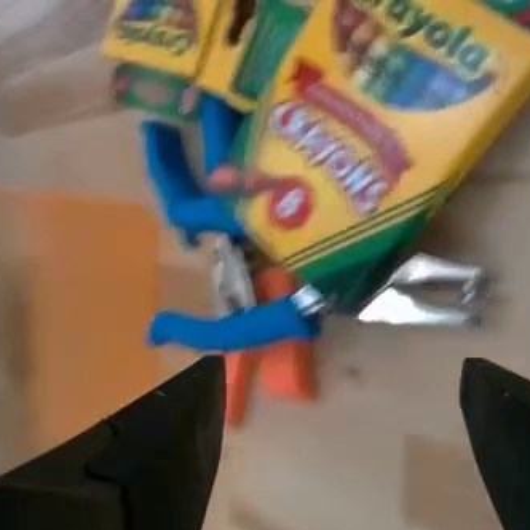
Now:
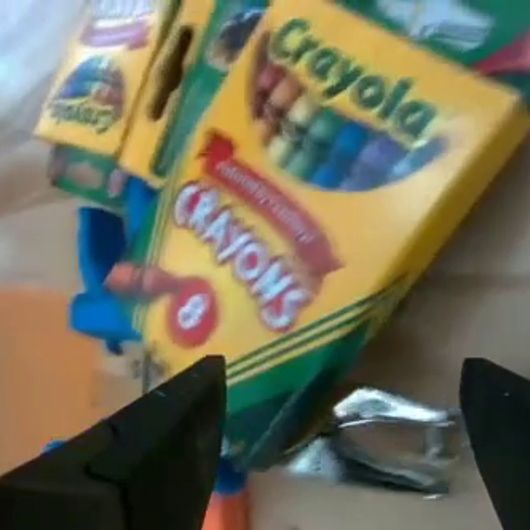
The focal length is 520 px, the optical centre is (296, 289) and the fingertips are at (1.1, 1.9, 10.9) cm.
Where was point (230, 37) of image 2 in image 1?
out of view
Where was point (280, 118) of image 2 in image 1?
[362, 52]
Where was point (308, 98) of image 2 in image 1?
[387, 37]
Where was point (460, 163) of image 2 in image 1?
[505, 92]
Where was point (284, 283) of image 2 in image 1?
[369, 178]
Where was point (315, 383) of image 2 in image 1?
[388, 251]
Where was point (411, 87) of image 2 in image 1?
[470, 32]
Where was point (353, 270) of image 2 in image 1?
[421, 169]
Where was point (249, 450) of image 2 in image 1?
[341, 299]
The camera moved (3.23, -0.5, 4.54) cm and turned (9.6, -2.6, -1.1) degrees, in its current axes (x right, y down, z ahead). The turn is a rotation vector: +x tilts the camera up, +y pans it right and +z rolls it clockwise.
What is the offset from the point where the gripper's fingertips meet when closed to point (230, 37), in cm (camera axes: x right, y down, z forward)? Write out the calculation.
Match in image 1: out of view, so can't triangulate
Estimated depth: about 15.0 cm
Right of the camera = (x - centre x) * depth / focal length = (230 - 296) * 15.0 / 520 = -1.9 cm
Down from the camera = (y - centre y) * depth / focal length = (37 - 289) * 15.0 / 520 = -7.3 cm
Offset = (right, down, depth) - fingertips = (-1.9, -7.3, 15.0) - (1.1, 1.9, 10.9) = (-3.0, -9.2, 4.1) cm
Would the fingertips close on that exact spot? no
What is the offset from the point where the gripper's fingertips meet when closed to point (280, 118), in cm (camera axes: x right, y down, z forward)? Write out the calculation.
Match in image 1: (362, 52)
Lens distortion: small
Corrected for the turn = (362, 52) rotated by (-9.6, 2.6, 1.1) degrees = (385, 151)
Disparity in x = 385 - 280 = 105 px
Pixels from centre = 385 - 296 = 89 px
Depth = (focal length * move right - pixels from centre * move ahead) / disparity = (520 * 3.23 - 89 * 4.54) / 105 = (1679.6 - 404.06) / 105 = 1275.54 / 105 = 12.1 cm
Right of the camera = (x - centre x) * depth / focal length = (280 - 296) * 12.1 / 520 = -0.4 cm
Down from the camera = (y - centre y) * depth / focal length = (118 - 289) * 12.1 / 520 = -4.0 cm
Offset = (right, down, depth) - fingertips = (-0.4, -4.0, 12.1) - (1.1, 1.9, 10.9) = (-1.5, -5.9, 1.2) cm
Would the fingertips close on that exact spot? no
